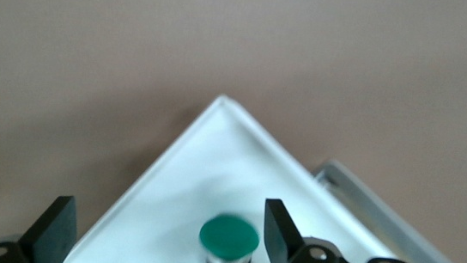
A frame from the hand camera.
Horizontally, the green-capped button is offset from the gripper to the right.
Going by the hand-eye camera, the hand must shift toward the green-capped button down.
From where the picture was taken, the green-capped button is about 22 cm away.
